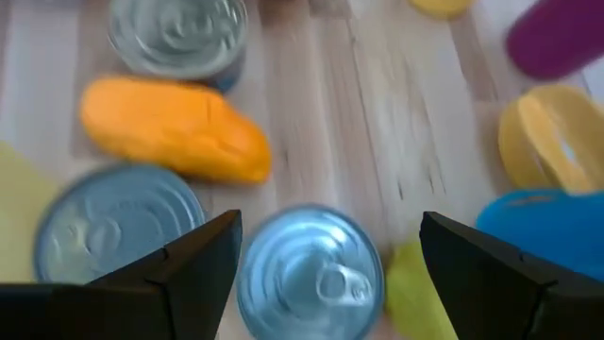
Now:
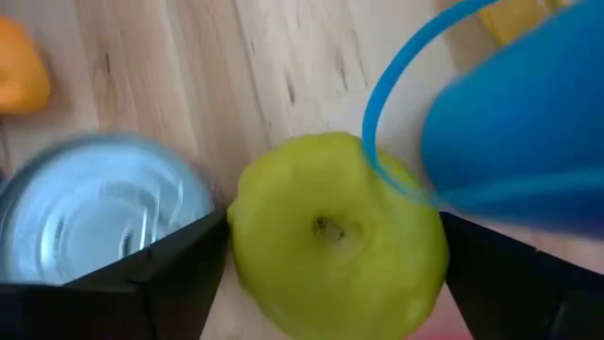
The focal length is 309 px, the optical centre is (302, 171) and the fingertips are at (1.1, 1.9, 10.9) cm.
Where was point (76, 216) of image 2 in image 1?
[290, 256]
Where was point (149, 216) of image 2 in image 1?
[338, 261]
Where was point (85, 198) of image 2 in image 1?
[296, 245]
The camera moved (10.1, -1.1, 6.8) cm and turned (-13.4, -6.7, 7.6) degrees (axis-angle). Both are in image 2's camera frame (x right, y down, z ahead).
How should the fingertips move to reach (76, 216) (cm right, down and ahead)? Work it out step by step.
Match in image 1: (290, 256)
Lens distortion: small
With the camera's turn undone = (290, 256) rotated by (13.4, 6.7, -7.6) degrees = (332, 180)
Parallax in x = 332 - 76 = 256 px
Pixels from centre = 332 - 302 = 30 px
Depth = (focal length · move right - pixels from centre · move ahead) / parallax = (309 · 10.1 - 30 · 6.8) / 256 = (3120.9 - 204) / 256 = 2916.9 / 256 = 11.4 cm
Right of the camera = (x - centre x) · depth / focal length = (76 - 302) · 11.4 / 309 = -8.3 cm
Down from the camera = (y - centre y) · depth / focal length = (216 - 171) · 11.4 / 309 = 1.7 cm
Offset = (right, down, depth) - fingertips = (-8.3, 1.7, 11.4) - (1.1, 1.9, 10.9) = (-9.4, -0.2, 0.5) cm
Between the fingers? no
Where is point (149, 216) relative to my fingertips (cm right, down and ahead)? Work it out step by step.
Match in image 1: (338, 261)
Lens distortion: small
With the camera's turn undone = (338, 261) rotated by (13.4, 6.7, -7.6) degrees = (380, 180)
Parallax in x = 380 - 149 = 231 px
Pixels from centre = 380 - 302 = 78 px
Depth = (focal length · move right - pixels from centre · move ahead) / parallax = (309 · 10.1 - 78 · 6.8) / 231 = (3120.9 - 530.4) / 231 = 2590.5 / 231 = 11.2 cm
Right of the camera = (x - centre x) · depth / focal length = (149 - 302) · 11.2 / 309 = -5.5 cm
Down from the camera = (y - centre y) · depth / focal length = (216 - 171) · 11.2 / 309 = 1.6 cm
Offset = (right, down, depth) - fingertips = (-5.5, 1.6, 11.2) - (1.1, 1.9, 10.9) = (-6.6, -0.3, 0.3) cm
Between the fingers? no
